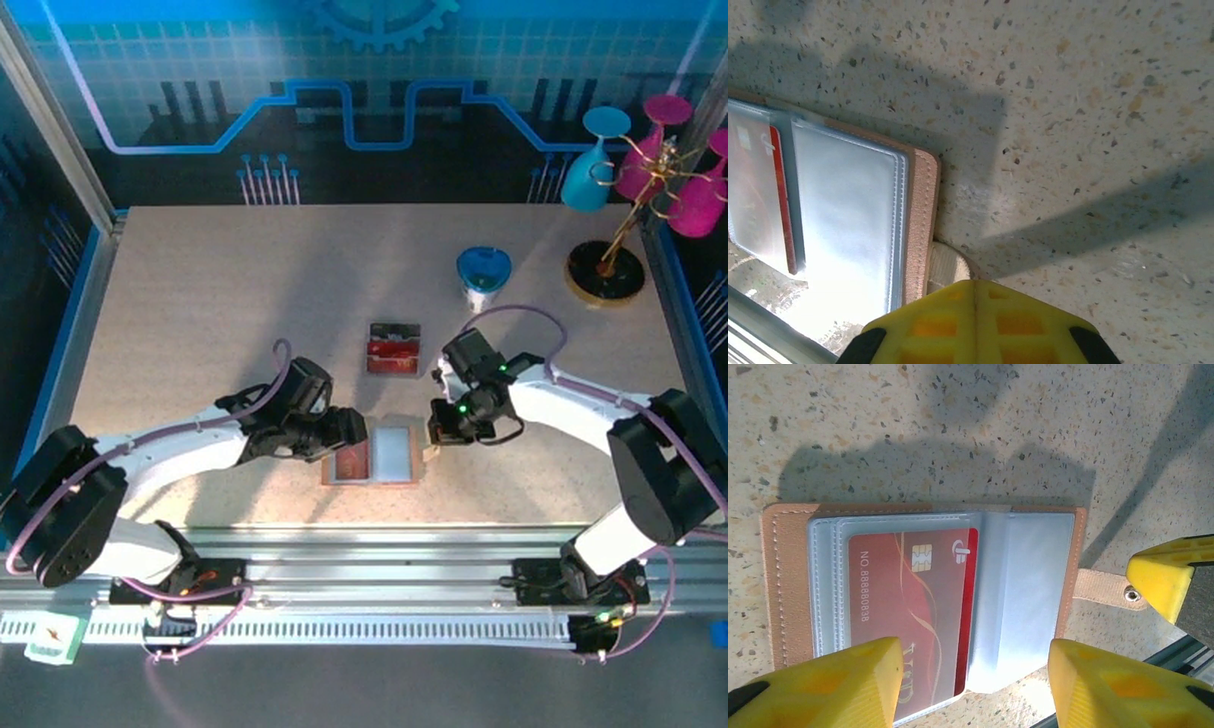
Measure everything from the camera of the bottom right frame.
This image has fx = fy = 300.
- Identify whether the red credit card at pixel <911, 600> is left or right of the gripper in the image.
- Left.
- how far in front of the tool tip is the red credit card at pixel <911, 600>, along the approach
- 0.027m.
